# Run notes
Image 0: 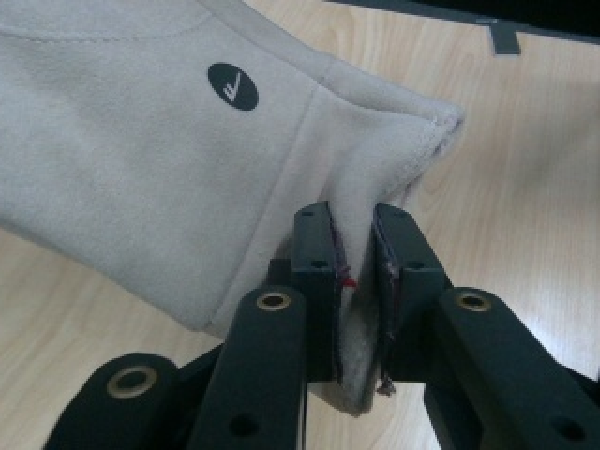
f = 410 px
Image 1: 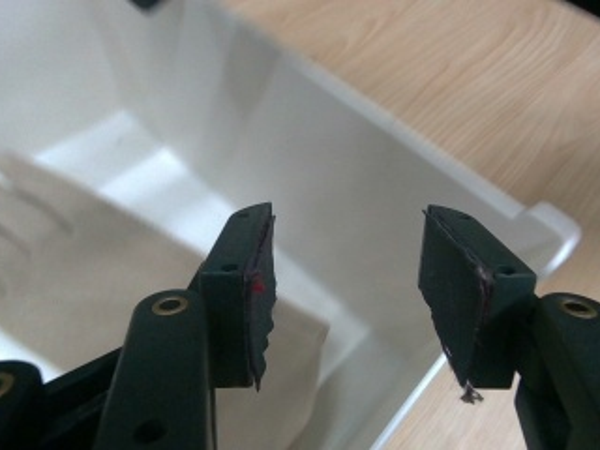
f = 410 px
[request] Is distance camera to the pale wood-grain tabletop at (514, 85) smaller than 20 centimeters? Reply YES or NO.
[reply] NO.
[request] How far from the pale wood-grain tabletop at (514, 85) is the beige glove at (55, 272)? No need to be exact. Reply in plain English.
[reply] Roughly 41 centimeters in a straight line.
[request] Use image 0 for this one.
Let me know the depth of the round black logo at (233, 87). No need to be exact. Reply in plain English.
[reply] About 15 centimeters.
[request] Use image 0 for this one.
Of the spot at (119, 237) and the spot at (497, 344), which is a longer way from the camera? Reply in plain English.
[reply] The spot at (119, 237) is farther.
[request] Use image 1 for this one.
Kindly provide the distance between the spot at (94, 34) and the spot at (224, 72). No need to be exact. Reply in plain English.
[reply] 12 centimeters or so.
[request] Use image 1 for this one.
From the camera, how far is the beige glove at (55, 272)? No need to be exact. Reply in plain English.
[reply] I'd estimate 21 centimeters.
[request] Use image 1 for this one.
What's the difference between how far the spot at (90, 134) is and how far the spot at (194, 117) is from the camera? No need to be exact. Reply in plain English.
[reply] The spot at (90, 134) is farther by 5 centimeters.
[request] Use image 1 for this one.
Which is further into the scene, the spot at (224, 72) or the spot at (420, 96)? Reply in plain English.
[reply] The spot at (420, 96), it's more distant.
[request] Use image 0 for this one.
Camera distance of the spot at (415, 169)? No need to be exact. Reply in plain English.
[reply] Roughly 12 centimeters from the viewpoint.
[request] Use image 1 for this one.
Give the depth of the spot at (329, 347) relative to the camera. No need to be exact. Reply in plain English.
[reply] I'd estimate 23 centimeters.
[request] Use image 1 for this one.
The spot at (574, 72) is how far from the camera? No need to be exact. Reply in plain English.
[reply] Around 41 centimeters.
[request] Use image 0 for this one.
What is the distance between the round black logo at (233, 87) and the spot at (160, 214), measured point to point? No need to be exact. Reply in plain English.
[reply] roughly 6 centimeters
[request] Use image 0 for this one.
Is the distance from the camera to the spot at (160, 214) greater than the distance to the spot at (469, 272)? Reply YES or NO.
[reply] NO.
